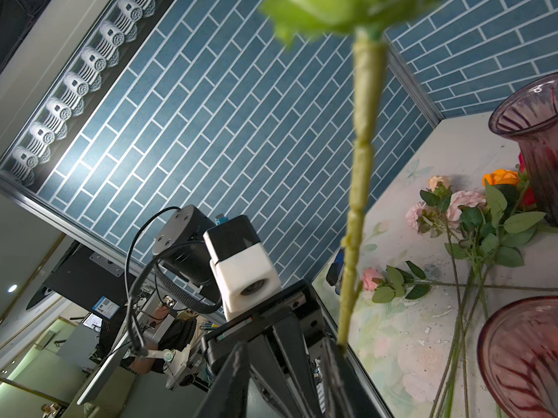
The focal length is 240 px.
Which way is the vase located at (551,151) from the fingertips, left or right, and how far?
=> right by 36.2 centimeters
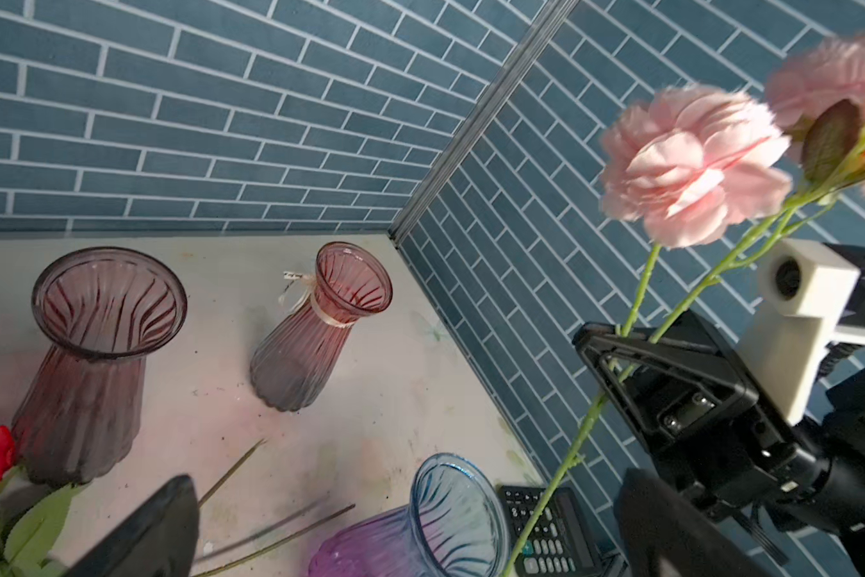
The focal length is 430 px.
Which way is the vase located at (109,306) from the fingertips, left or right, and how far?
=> left by 24.3 centimeters
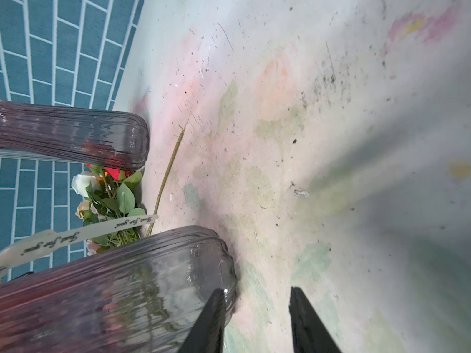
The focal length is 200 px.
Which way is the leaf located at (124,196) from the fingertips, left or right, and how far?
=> left by 24.2 centimeters
